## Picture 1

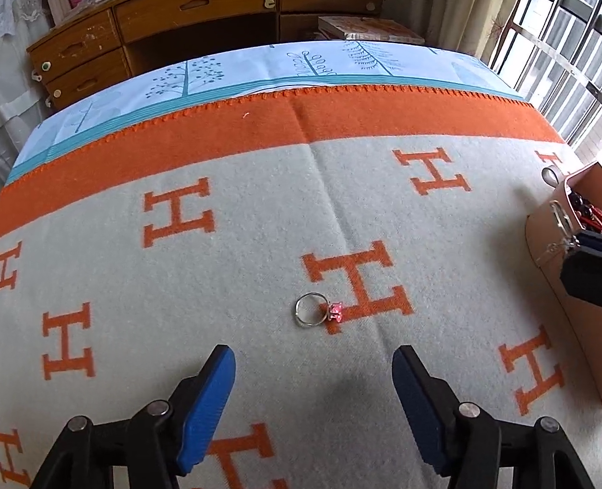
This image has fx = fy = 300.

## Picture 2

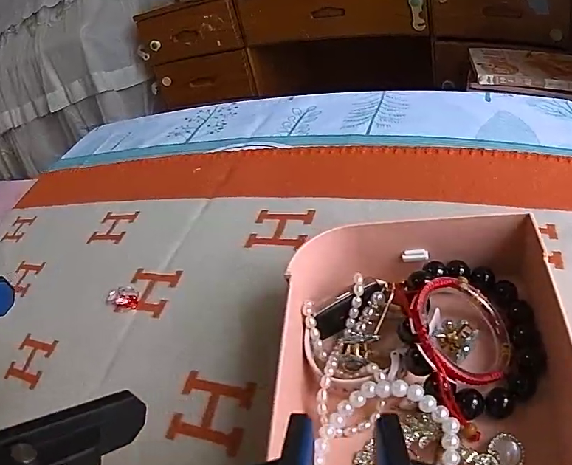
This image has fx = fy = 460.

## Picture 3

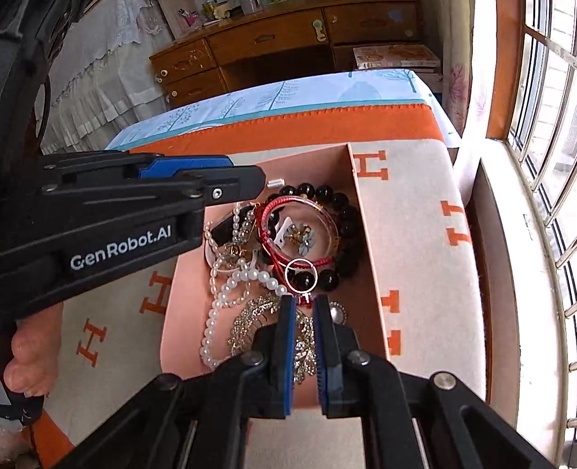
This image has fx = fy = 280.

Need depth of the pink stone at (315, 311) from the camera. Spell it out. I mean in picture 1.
One hundred forty millimetres
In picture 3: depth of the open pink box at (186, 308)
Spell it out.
One hundred eighty millimetres
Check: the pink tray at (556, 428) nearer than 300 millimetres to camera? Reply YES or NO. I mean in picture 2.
YES
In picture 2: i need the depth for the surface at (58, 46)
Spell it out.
One thousand two hundred sixty-six millimetres
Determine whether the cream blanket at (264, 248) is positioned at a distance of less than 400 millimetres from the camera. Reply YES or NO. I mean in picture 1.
YES
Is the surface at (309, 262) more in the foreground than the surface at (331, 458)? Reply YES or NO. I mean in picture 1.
NO
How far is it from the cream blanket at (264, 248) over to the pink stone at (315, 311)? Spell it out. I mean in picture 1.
Forty-four millimetres
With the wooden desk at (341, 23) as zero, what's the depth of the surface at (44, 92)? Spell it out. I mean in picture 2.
Three hundred thirty-one millimetres
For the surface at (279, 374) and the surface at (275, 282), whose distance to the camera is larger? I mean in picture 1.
The surface at (275, 282)
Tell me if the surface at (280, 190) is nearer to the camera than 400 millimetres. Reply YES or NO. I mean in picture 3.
YES
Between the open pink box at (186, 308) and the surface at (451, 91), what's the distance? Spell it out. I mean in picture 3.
Six hundred seventy-seven millimetres
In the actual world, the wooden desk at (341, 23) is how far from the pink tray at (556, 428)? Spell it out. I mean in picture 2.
One thousand eighty millimetres
